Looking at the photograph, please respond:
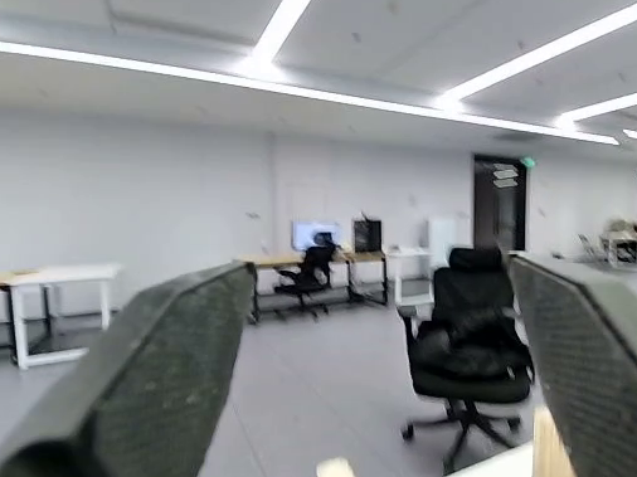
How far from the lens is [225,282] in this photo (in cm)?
8.4

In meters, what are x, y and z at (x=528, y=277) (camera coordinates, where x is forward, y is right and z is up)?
(0.080, 0.046, -0.009)

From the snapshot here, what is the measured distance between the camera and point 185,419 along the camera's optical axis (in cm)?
6.7

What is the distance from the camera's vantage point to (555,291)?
70mm

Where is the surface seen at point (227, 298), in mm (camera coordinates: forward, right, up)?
(83, -20, -13)

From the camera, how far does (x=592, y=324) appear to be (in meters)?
0.059

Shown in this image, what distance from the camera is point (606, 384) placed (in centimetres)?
5.6

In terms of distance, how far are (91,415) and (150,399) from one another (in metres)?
0.010

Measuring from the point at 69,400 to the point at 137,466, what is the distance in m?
0.014

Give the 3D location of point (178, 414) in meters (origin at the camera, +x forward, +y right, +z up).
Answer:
(0.065, -0.023, -0.030)

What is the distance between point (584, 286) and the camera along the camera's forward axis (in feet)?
0.208

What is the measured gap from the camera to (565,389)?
6.7 cm

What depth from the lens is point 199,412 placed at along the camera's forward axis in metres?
0.070

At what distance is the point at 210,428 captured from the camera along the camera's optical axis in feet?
0.245

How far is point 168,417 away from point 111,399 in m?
0.013

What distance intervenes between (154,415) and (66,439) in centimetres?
1.4
